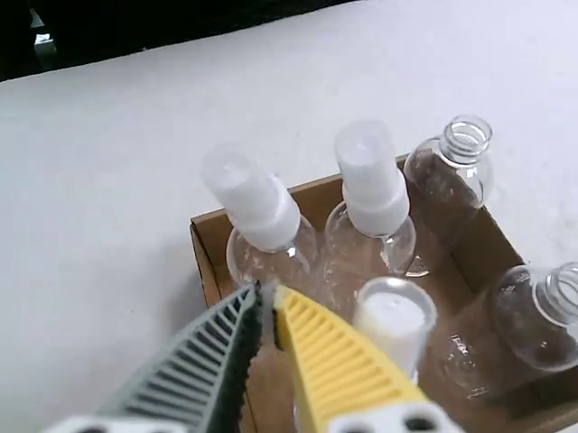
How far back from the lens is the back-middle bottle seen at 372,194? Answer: 5.3in
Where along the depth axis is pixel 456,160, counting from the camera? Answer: 7.3in
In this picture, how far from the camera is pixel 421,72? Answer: 14.4in
